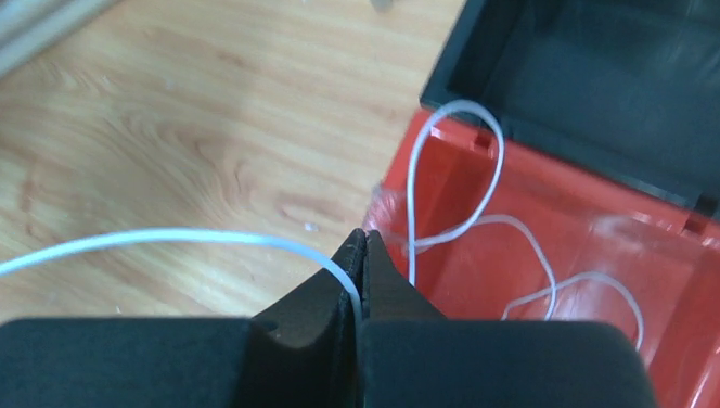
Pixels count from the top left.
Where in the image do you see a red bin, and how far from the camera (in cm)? (688, 280), 23.5 centimetres
